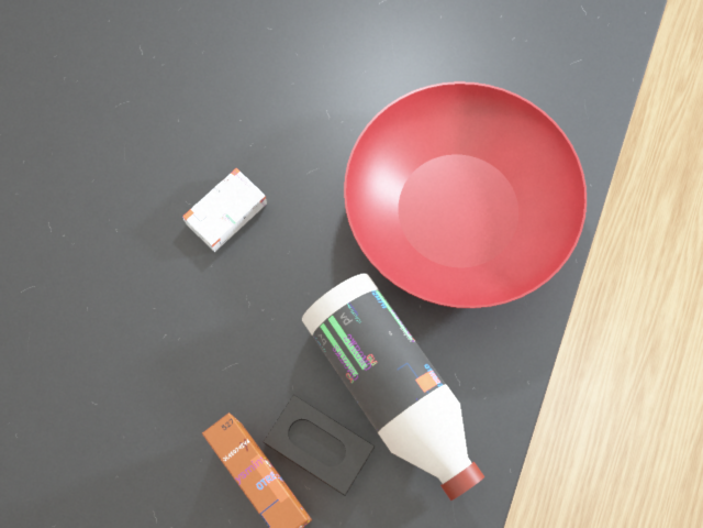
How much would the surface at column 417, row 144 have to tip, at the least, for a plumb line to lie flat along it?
Approximately 56 degrees.

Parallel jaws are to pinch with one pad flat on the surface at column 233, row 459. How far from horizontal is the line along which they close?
Approximately 90 degrees.

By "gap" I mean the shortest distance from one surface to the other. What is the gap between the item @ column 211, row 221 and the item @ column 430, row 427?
Approximately 99 millimetres.

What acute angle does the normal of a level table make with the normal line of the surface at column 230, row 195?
Approximately 0 degrees.

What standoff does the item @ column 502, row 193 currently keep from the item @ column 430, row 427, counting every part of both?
Approximately 9 millimetres.

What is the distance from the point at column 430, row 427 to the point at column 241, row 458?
Approximately 133 millimetres.

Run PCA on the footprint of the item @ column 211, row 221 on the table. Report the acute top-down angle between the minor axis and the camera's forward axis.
Approximately 45 degrees.

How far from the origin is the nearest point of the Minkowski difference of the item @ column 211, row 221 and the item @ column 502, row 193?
Approximately 71 millimetres.

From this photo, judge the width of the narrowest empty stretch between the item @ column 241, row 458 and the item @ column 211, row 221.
Approximately 143 millimetres.

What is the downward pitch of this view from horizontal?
Approximately 73 degrees.

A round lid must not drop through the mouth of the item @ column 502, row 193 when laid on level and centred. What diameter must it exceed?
Approximately 186 millimetres.

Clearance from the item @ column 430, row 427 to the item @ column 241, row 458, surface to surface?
Approximately 76 millimetres.

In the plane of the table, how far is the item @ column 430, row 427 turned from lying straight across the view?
Approximately 56 degrees.

